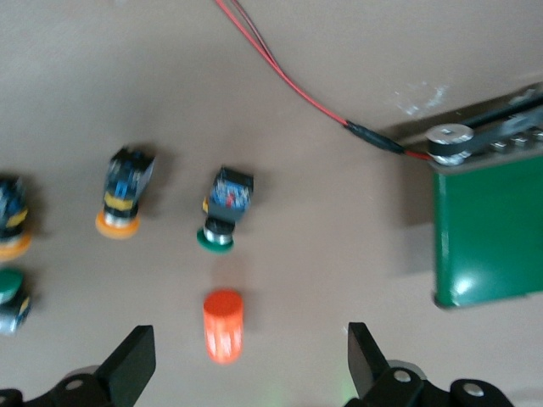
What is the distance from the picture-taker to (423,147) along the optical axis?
297mm

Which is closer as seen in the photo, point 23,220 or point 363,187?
point 363,187

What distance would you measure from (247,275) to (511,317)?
0.35 meters

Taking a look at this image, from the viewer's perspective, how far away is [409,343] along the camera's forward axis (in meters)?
0.46

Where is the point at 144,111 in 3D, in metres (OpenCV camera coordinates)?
(-0.111, -0.082, 0.280)

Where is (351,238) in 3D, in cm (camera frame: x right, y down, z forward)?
(8.3, 3.4, 35.4)

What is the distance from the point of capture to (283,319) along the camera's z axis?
0.43 m

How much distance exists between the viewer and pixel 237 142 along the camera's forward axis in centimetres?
29.5

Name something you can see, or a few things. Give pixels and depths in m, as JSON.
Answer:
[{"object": "green button", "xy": [225, 211], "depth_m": 0.301}, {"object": "orange cylinder", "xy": [222, 326], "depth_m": 0.364}, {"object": "yellow-orange button", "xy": [124, 197], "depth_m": 0.284}]

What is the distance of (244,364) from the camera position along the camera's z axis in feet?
1.58

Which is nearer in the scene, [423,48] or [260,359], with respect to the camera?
[423,48]

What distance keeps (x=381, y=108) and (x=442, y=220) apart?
10.5cm

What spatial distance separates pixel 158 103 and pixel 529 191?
29.9cm

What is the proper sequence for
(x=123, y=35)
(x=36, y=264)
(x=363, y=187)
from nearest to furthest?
(x=123, y=35), (x=363, y=187), (x=36, y=264)

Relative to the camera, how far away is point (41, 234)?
35.2 centimetres

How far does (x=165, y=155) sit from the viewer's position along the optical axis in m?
0.30

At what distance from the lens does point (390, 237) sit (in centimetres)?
35.4

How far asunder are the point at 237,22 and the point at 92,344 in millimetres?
453
